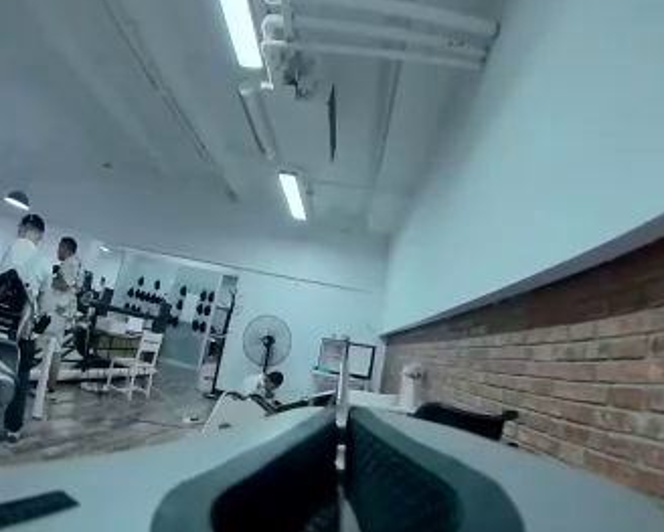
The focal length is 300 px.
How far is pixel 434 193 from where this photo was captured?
7.579 ft

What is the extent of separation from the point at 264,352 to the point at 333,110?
11.595 ft

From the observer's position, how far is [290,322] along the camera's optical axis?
15.196ft

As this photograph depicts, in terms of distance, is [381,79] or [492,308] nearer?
[492,308]

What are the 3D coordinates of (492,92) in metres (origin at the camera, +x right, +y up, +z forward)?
(0.791, 0.866, 1.279)

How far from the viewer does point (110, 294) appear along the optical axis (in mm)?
5000

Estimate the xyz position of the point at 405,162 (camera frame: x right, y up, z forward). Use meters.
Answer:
(0.770, 1.085, 3.051)

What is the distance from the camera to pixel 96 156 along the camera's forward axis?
4.362 m

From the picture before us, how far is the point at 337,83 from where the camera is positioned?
2.408 m

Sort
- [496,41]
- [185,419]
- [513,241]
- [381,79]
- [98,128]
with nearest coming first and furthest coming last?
[513,241]
[496,41]
[381,79]
[185,419]
[98,128]

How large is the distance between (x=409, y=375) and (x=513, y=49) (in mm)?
2146

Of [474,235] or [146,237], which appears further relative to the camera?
[146,237]

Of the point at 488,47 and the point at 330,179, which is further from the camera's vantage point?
the point at 330,179

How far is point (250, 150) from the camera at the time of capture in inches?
150.20

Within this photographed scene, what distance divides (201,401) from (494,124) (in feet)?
14.698

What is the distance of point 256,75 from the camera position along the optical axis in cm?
203.9

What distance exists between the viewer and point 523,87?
0.962 metres

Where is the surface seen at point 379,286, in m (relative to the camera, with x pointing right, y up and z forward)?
(0.751, -0.323, 4.776)

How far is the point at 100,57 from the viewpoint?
7.992 feet

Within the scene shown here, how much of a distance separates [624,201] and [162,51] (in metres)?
3.547

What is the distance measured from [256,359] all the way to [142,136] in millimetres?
3649

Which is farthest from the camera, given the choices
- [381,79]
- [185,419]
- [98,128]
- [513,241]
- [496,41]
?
[98,128]

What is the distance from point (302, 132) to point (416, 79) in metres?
0.996
